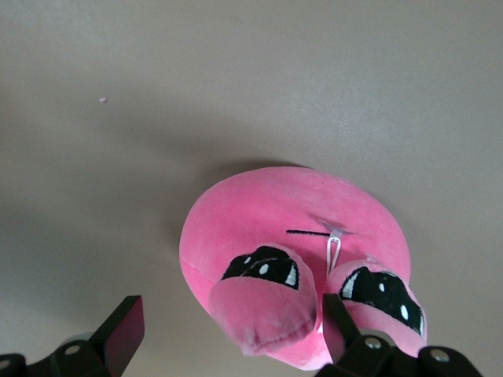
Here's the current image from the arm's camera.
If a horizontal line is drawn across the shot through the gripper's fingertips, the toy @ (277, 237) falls above it.
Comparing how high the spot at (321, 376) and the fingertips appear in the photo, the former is lower.
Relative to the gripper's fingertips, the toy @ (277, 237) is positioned 2.5 cm right, 2.8 cm up and 2.4 cm forward.
